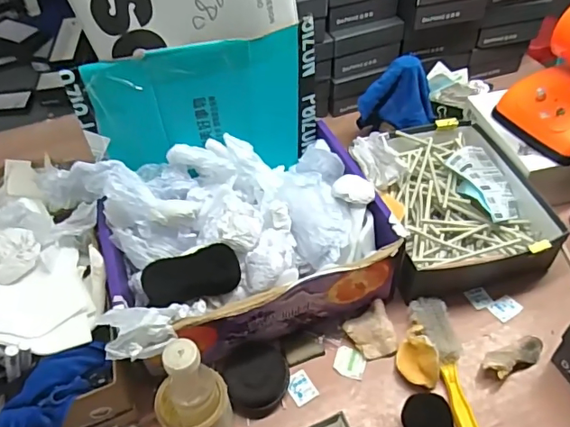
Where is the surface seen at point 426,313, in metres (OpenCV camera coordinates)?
(0.210, 0.148, 0.756)

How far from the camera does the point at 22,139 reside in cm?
120.9

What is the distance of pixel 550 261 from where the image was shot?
2.694ft

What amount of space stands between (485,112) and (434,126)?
3.76 inches

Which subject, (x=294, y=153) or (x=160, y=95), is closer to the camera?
(x=160, y=95)

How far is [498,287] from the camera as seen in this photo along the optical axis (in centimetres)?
82.0

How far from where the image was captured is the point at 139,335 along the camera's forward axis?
60.6 cm

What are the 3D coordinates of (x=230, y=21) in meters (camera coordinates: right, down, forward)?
(-0.074, -0.262, 0.694)

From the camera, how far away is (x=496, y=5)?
105.0 centimetres

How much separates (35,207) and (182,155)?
0.247 m

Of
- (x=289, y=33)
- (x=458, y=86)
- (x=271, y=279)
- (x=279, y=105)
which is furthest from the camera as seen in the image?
(x=458, y=86)

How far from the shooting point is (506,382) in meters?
0.716

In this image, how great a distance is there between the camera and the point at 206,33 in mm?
699

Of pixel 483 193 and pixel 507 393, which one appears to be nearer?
pixel 507 393

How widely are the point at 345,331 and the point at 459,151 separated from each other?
39.0 cm

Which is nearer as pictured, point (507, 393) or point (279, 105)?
point (507, 393)

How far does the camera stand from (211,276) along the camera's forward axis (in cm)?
68.8

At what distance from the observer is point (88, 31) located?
2.174ft

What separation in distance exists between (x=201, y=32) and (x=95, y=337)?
1.420 ft

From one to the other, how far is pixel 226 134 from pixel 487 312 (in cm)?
49.4

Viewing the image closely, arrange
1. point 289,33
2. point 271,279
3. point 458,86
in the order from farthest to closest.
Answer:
point 458,86 → point 289,33 → point 271,279

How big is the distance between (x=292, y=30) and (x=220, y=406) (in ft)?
1.719

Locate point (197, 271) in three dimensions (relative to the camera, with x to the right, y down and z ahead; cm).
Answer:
(-11.7, 7.8, 68.3)
